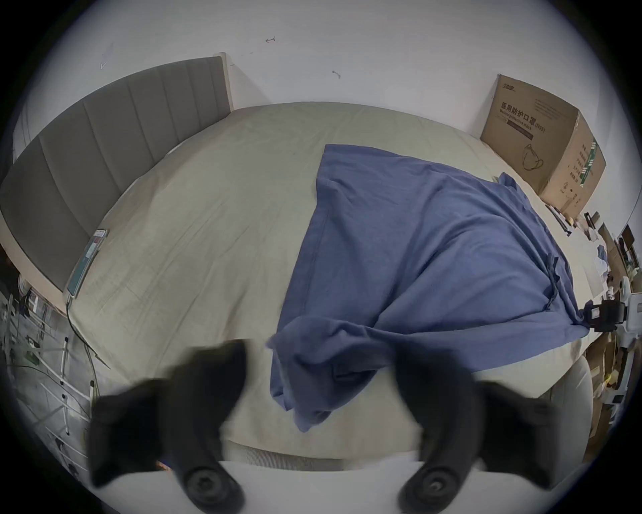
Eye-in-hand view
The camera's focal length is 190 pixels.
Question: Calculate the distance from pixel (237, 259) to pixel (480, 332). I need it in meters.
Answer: It comes to 0.275m.

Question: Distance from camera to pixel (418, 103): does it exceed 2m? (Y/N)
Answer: N

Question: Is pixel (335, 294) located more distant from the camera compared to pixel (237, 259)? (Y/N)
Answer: N

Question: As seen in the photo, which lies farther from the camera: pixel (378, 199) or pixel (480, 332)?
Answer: That would be pixel (378, 199).

